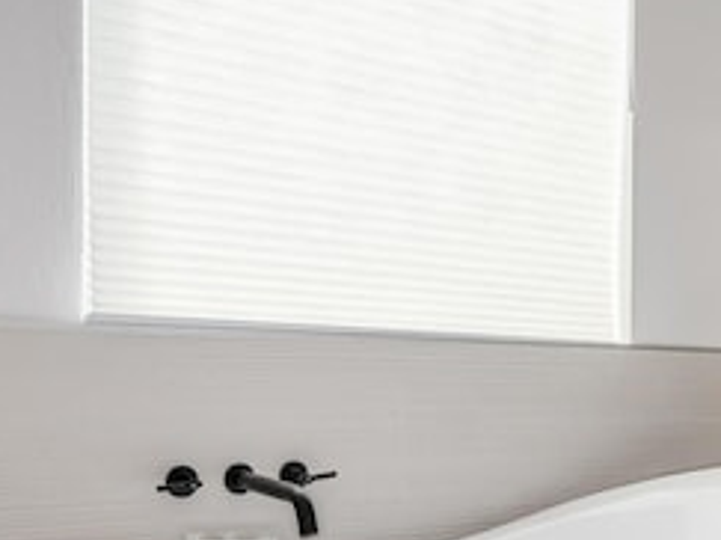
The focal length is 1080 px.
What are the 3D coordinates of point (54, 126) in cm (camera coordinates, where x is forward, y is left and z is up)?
(172, 45, 21)

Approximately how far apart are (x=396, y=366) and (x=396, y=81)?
0.52 metres

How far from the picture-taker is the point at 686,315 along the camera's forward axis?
2.27 metres

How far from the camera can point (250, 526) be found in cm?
177

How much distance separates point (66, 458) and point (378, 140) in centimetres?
78

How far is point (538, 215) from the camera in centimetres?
215

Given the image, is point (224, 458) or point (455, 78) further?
point (455, 78)

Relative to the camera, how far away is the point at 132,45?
5.95 ft

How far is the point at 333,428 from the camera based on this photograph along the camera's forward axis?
1.86 metres

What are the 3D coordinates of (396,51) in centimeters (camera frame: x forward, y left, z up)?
(203, -7, 39)

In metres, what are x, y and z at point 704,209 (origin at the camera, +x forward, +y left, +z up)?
(2.33, -0.76, 0.13)

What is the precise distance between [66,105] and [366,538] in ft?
2.80

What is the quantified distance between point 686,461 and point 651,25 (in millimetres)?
931

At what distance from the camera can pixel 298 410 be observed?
5.99ft

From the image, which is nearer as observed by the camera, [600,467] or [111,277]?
[111,277]

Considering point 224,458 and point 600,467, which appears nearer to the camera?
point 224,458

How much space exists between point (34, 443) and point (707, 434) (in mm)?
1387

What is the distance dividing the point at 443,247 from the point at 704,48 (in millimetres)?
819

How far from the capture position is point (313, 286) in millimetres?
1911

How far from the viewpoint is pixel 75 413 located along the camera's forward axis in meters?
1.66

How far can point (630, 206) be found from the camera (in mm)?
2237
